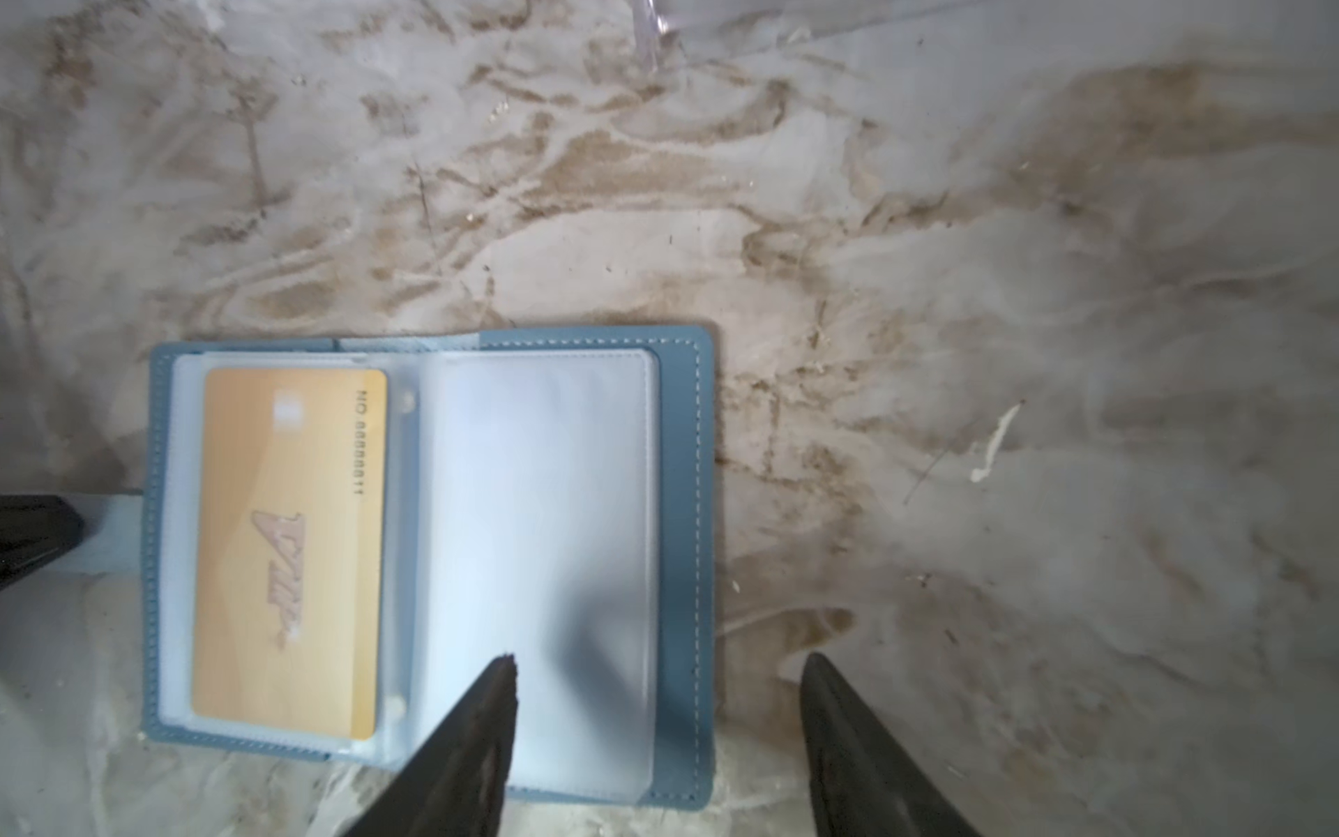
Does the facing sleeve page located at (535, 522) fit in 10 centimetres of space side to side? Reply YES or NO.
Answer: YES
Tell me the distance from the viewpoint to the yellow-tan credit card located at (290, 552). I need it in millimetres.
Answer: 120 millimetres
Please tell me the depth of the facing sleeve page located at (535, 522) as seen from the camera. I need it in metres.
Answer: 0.112 metres
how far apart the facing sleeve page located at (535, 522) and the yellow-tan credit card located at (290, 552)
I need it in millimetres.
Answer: 66 millimetres
